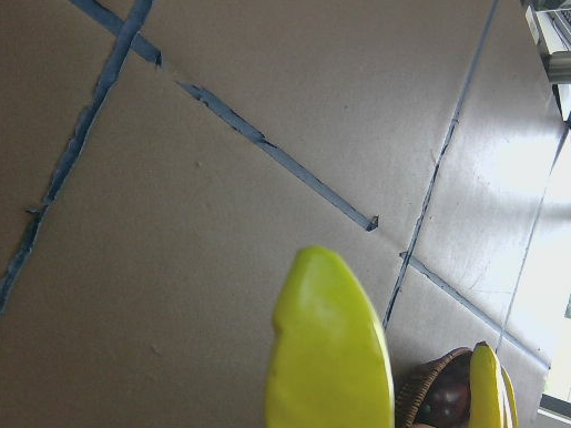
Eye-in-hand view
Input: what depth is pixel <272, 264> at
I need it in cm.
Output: I'd estimate 41 centimetres.
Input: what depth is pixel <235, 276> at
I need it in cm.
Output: I'd estimate 39 centimetres.
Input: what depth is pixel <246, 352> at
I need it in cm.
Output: I'd estimate 41 centimetres.
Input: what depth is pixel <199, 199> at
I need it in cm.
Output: I'd estimate 35 centimetres.
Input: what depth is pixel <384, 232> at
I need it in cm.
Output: I'd estimate 53 centimetres.
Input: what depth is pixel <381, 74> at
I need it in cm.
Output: I'd estimate 49 centimetres.
